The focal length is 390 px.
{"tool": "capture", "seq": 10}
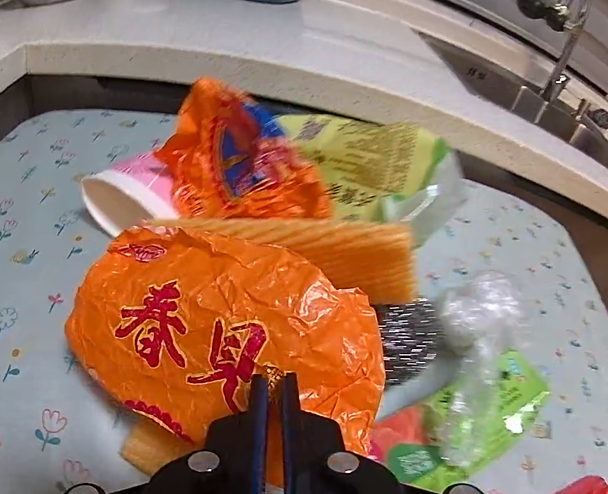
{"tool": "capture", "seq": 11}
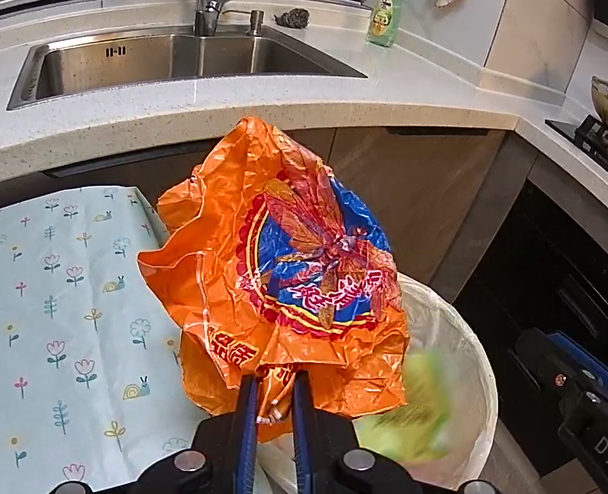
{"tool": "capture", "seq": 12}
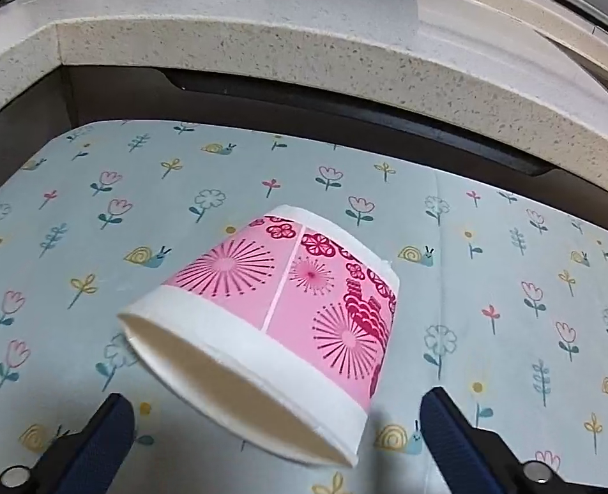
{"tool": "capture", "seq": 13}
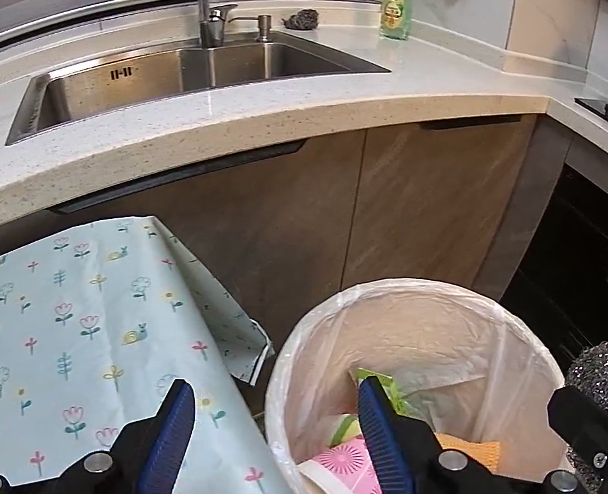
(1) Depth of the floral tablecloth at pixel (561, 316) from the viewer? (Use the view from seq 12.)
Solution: ~7.3 in
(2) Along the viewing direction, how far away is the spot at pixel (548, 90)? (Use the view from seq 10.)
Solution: ~31.1 in
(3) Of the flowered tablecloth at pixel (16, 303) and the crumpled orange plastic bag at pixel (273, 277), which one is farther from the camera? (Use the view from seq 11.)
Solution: the flowered tablecloth
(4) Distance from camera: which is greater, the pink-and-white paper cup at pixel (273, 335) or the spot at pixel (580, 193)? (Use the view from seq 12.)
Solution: the spot at pixel (580, 193)
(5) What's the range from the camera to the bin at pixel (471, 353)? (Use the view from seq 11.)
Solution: ~13.8 in
